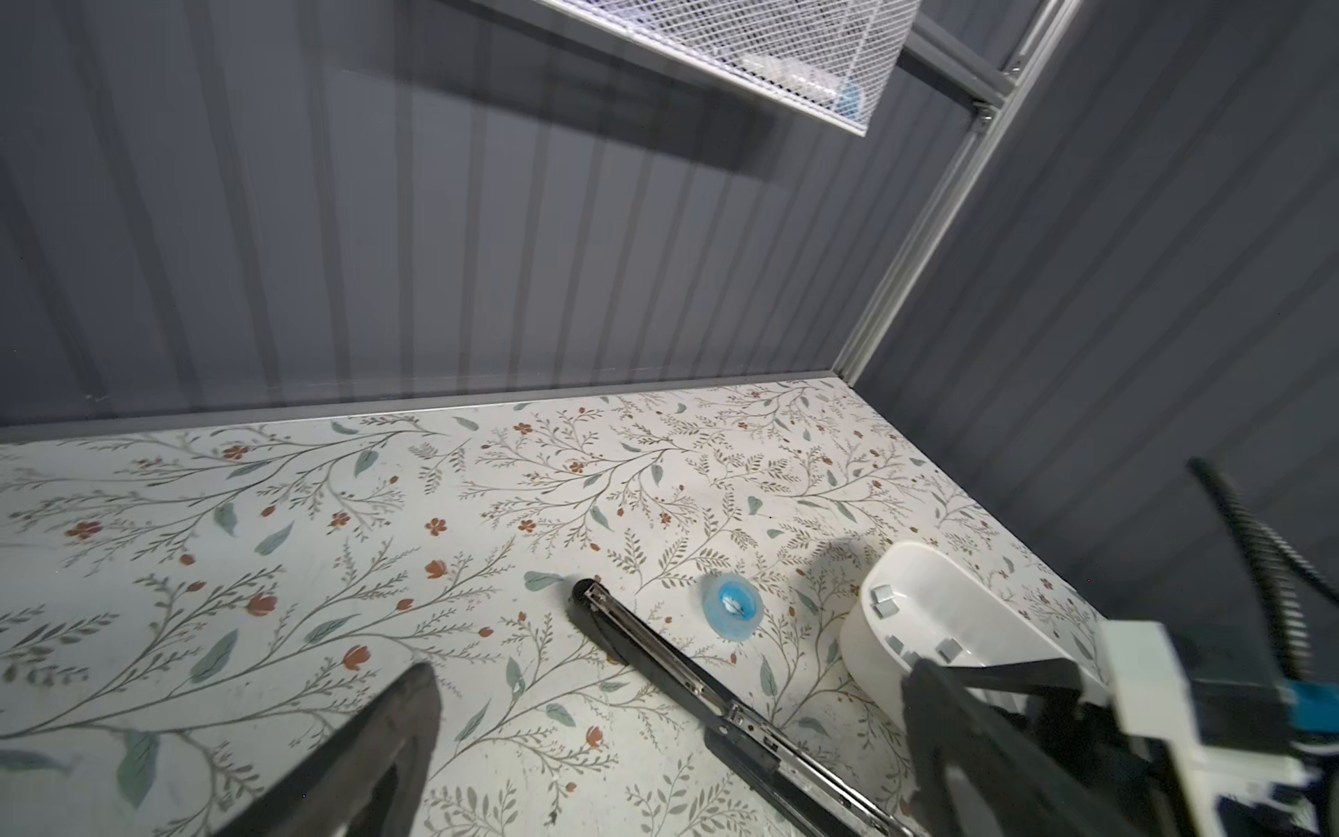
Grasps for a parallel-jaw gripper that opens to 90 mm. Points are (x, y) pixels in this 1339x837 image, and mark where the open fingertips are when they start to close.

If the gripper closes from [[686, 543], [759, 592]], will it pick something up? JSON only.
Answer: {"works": false, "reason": "slips"}

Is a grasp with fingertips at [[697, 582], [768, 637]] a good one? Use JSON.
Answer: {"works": true}

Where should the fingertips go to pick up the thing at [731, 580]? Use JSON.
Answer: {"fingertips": [[699, 583], [764, 639]]}

